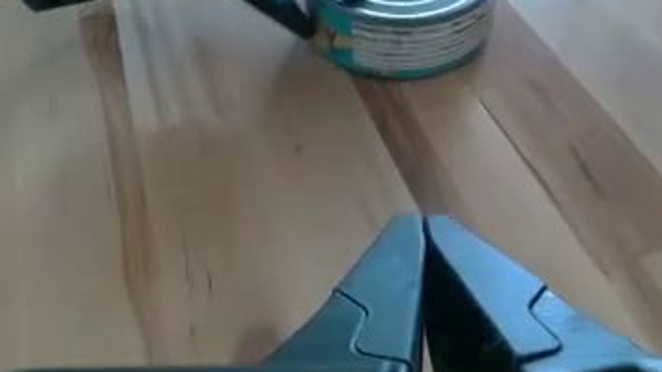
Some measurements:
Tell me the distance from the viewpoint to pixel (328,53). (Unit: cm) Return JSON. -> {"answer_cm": 25.3}
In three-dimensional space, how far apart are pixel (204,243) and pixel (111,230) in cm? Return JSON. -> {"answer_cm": 3.3}
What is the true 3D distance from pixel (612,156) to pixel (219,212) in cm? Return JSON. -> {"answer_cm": 14.5}
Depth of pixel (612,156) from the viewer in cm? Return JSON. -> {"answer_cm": 21.9}
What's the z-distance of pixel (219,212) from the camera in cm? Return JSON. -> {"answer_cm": 21.5}
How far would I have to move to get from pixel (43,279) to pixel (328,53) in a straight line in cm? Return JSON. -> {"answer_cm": 13.4}
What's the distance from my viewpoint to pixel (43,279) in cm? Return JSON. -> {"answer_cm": 20.4}
